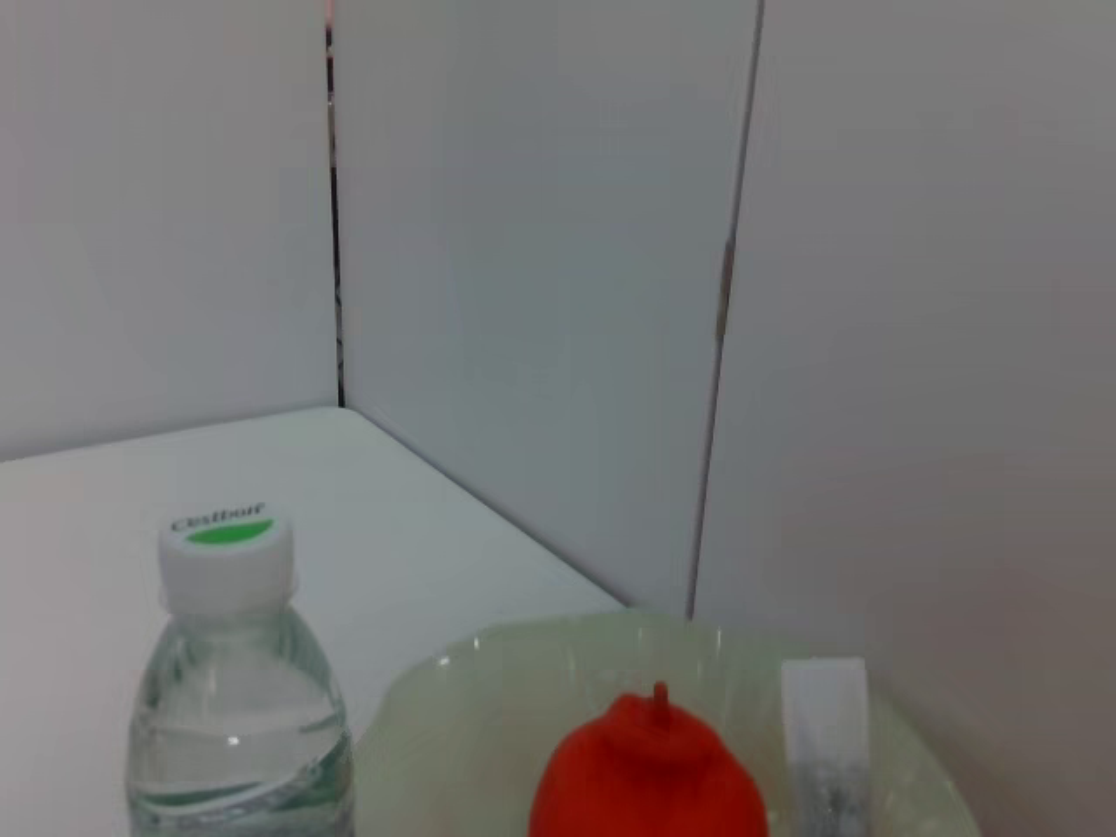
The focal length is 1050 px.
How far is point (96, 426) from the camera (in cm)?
74.8
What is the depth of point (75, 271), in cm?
70.4
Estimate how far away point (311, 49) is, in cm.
73.3
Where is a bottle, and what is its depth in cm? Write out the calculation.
Pixel: (238, 736)
Endpoints: (147, 670), (330, 670)
Span in the image = 330 - 147 = 183 px
True span ~ 4.6 cm
Distance from the camera = focal length * true span / span in the image = 1050 * 4.6 / 183 = 26.4 cm
